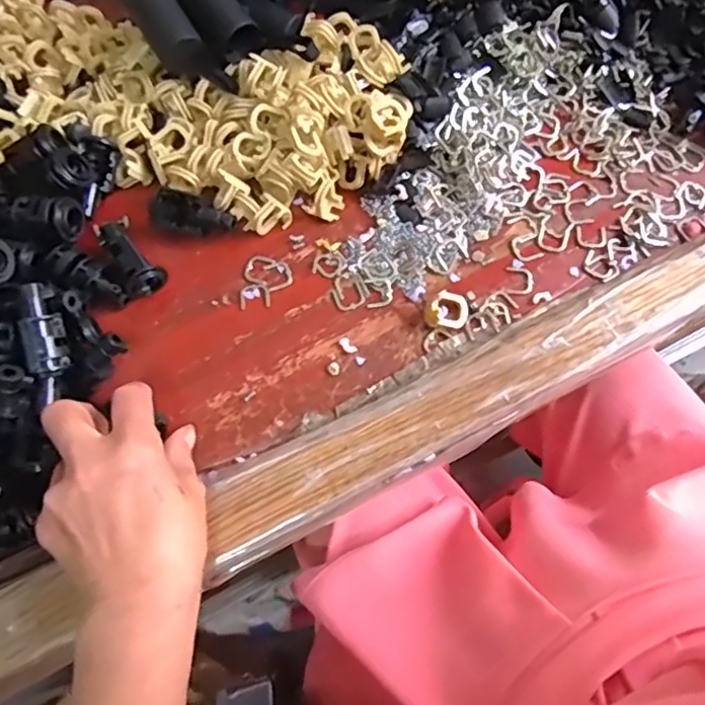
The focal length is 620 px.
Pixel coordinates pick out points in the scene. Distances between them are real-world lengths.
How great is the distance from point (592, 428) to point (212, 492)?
298mm

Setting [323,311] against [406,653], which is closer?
[406,653]

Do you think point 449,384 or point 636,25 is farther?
point 636,25

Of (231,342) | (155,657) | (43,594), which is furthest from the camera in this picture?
(231,342)

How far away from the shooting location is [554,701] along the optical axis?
273 mm

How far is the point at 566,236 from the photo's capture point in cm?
40.4

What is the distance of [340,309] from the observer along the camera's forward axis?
398mm

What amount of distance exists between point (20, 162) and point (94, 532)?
0.860 feet

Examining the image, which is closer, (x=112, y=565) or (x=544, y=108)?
(x=112, y=565)

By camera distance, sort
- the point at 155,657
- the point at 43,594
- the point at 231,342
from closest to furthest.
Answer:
the point at 155,657, the point at 43,594, the point at 231,342

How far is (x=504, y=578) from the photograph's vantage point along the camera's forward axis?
359 millimetres

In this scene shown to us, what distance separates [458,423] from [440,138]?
201 mm

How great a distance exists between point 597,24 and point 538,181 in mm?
127

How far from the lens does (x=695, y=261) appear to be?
14.85 inches

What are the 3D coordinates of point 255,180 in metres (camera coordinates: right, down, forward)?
(-0.064, -0.115, 0.417)

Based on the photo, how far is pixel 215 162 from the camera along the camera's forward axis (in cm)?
41.3

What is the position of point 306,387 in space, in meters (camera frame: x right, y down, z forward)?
(-0.028, 0.021, 0.383)

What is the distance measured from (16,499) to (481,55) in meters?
0.41

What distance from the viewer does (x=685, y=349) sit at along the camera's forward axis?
98.6 centimetres

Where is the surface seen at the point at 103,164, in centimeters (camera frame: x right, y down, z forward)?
(-16.8, -12.7, 42.7)

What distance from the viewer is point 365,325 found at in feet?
1.29

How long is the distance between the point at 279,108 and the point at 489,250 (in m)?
0.17

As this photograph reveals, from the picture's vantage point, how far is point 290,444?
1.196ft
